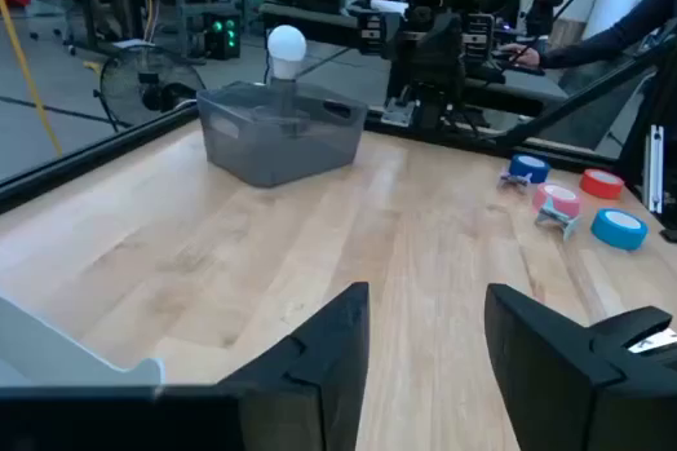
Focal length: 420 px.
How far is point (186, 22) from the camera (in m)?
4.308
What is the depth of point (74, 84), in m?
3.234
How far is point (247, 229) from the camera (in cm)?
41.2
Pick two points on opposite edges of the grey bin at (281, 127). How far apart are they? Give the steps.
Actual size: about 20.3 cm
Opposite edges: (204, 138), (362, 127)
Size in the image = sqrt((362 - 204)^2 + (138 - 127)^2) = 158 px
